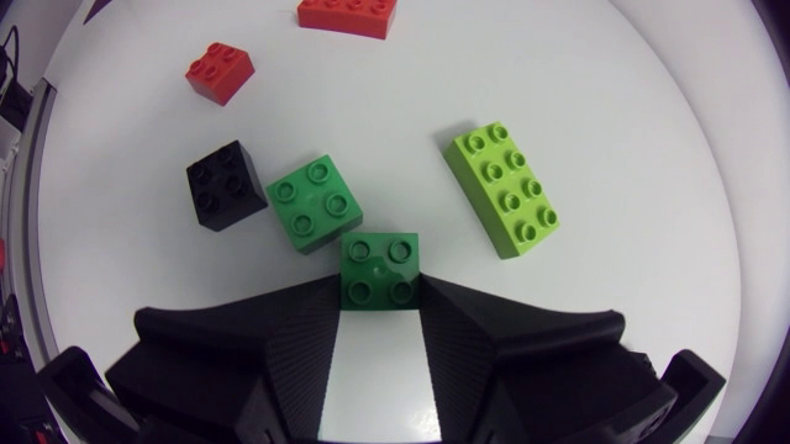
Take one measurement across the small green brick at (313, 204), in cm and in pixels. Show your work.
Physical size ~ 3.2 cm
Opposite edges: (281, 223), (347, 185)
Apparent size = sqrt((347 - 281)**2 + (223 - 185)**2) = 76 px
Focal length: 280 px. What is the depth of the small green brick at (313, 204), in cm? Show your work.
Depth = focal length * physical size / apparent size = 280 * 3.2 / 76 = 11.8 cm
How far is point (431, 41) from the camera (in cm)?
16.9
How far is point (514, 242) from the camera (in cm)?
11.7
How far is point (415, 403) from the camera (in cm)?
11.1
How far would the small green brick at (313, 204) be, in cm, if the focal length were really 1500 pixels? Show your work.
Depth = focal length * physical size / apparent size = 1500 * 3.2 / 76 = 63.2 cm
